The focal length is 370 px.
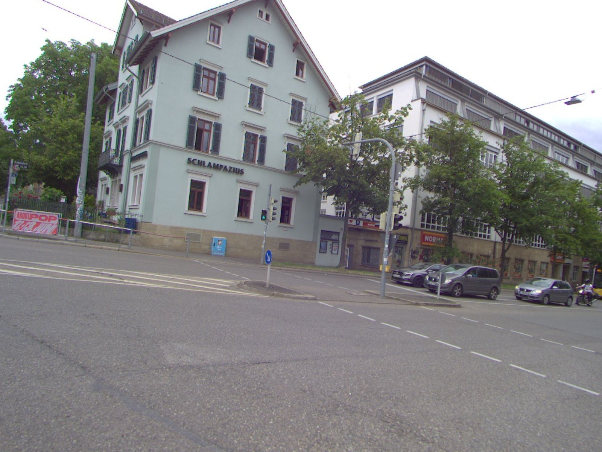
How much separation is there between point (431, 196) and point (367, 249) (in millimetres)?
7449

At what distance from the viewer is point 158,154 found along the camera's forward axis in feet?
69.6

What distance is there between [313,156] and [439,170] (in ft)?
34.7

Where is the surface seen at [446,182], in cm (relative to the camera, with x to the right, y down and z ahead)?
(1189, -344, 2996)

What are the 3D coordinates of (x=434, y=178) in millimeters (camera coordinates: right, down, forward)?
(9720, -3338, 26773)

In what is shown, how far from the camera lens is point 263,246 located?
80.8ft

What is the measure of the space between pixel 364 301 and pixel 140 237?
14.5m

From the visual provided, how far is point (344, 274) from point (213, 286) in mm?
12345

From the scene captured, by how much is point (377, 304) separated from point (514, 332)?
146 inches

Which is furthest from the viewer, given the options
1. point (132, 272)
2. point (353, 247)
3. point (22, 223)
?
point (353, 247)

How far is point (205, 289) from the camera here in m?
9.48

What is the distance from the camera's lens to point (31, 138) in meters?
34.6

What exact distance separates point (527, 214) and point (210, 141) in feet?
82.0

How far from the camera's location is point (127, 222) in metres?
21.2

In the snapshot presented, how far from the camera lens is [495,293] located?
18736 mm

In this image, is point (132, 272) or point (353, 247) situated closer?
point (132, 272)

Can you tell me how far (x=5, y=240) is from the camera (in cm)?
1593

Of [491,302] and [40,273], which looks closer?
[40,273]

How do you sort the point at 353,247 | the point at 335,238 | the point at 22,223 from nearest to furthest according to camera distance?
the point at 22,223 < the point at 335,238 < the point at 353,247

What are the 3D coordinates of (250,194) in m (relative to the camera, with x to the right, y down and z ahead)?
(-3.44, -2.04, 25.74)

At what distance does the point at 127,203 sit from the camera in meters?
24.4

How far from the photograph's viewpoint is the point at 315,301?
32.3ft

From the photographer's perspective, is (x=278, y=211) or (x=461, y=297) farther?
(x=278, y=211)
